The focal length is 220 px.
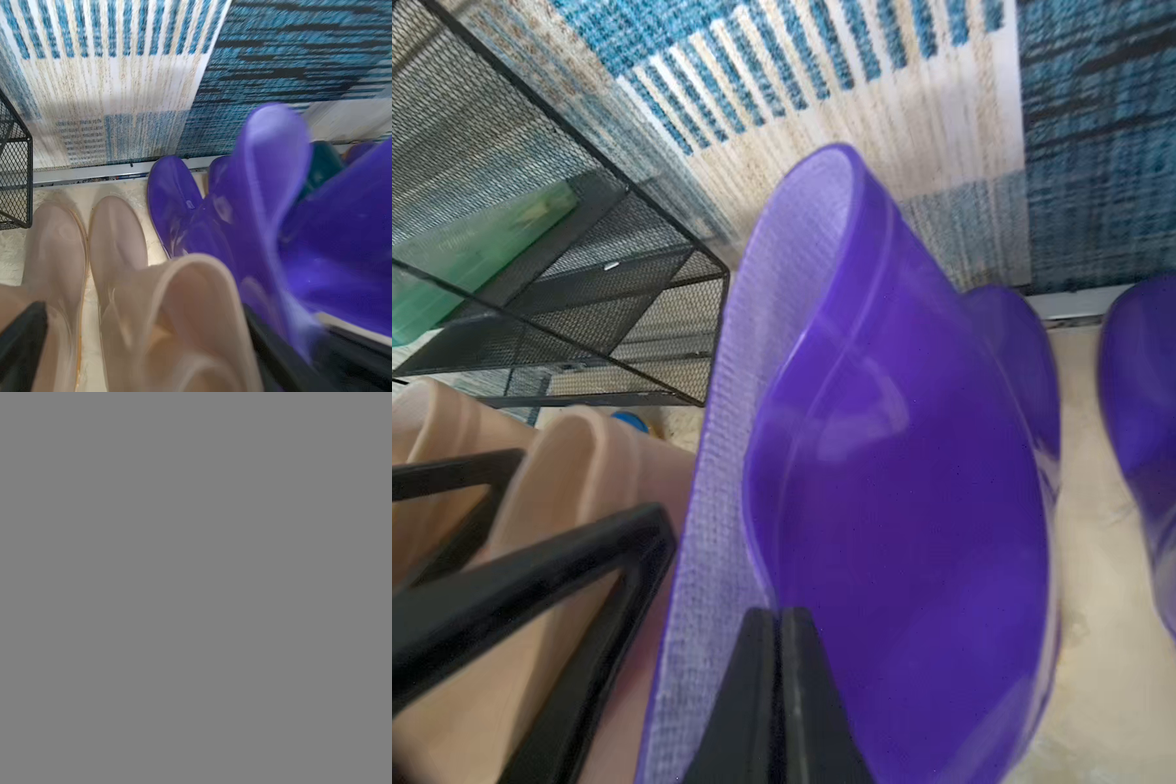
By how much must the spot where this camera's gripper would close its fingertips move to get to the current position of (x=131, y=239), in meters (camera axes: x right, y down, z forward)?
(-0.072, 0.012, 0.217)

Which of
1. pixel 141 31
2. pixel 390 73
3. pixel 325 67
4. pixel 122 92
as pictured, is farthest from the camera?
pixel 390 73

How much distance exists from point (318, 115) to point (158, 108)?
11.96 inches

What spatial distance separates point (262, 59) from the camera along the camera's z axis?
0.294 meters

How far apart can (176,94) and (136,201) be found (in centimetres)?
17.3

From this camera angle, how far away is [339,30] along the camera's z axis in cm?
29.7

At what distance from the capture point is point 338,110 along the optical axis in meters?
0.460

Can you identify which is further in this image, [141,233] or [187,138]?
[187,138]

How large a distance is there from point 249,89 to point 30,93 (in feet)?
0.944

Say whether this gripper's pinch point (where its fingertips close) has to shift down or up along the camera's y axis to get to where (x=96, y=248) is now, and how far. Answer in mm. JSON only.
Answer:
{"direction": "down", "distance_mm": 25}

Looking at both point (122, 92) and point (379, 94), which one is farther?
point (379, 94)

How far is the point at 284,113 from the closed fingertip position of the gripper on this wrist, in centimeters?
11.8

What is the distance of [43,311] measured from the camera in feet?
0.253

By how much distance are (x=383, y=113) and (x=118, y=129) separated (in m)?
0.508

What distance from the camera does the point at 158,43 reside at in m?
0.223

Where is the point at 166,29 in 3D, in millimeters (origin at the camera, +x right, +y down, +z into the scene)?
(-30, -154, 213)

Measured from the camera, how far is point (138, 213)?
1.191ft

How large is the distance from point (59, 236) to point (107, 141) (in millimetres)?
155

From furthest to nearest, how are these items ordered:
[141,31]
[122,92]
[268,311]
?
1. [122,92]
2. [141,31]
3. [268,311]

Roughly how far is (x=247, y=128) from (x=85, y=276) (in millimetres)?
287

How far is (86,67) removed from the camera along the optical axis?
21.2 cm

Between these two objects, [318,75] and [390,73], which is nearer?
[318,75]

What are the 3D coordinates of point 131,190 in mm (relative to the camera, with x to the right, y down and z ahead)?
(-116, -9, 374)

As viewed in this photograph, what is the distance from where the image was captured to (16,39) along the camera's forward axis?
16.2 centimetres

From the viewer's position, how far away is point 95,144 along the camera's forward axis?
324 mm

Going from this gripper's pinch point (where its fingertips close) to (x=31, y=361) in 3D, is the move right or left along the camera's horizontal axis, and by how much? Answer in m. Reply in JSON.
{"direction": "left", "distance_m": 0.036}

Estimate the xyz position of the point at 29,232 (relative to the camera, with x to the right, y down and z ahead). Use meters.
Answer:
(-0.252, 0.052, 0.285)
